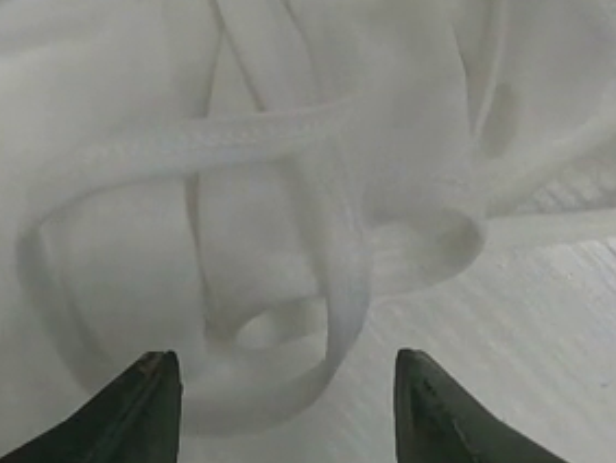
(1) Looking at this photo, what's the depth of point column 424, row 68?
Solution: That's 16 cm.
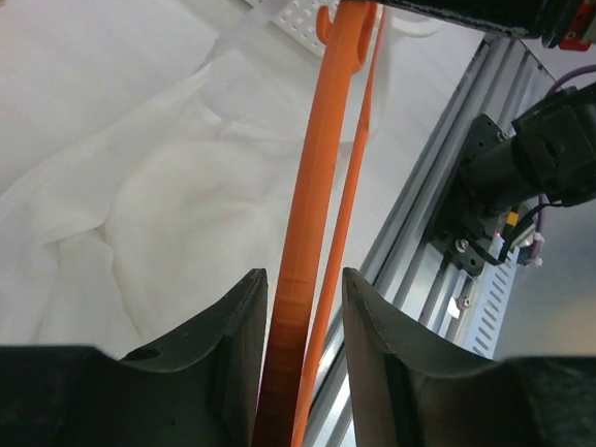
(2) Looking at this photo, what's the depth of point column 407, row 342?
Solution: That's 8 cm.
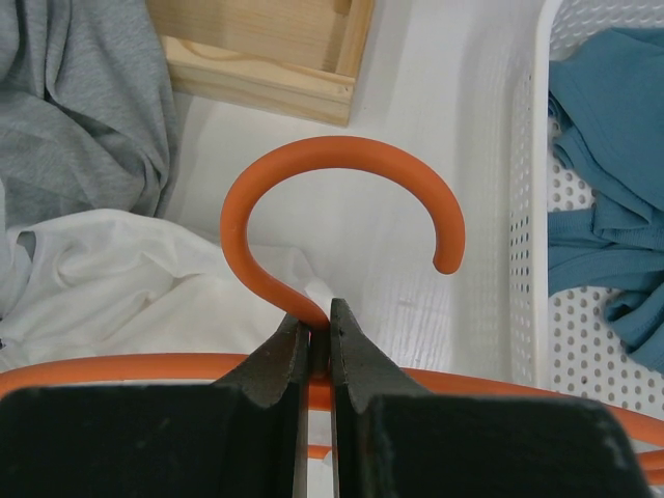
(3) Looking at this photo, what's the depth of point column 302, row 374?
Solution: That's 8 cm.
